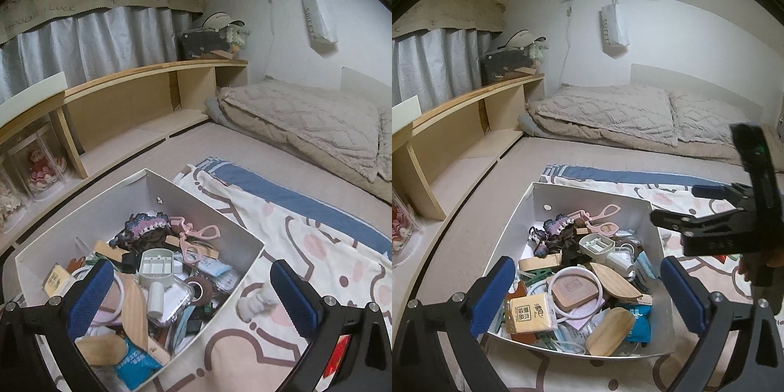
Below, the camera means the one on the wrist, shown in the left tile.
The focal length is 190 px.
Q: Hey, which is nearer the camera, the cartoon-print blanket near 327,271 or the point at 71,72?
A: the cartoon-print blanket near 327,271
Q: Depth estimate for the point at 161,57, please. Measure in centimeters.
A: 80.4 cm
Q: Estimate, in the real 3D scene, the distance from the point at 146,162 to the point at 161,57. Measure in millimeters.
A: 684 mm
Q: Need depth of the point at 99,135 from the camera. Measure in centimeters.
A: 71.8 cm
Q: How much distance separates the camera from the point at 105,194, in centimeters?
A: 30.1 cm
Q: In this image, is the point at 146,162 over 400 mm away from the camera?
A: yes
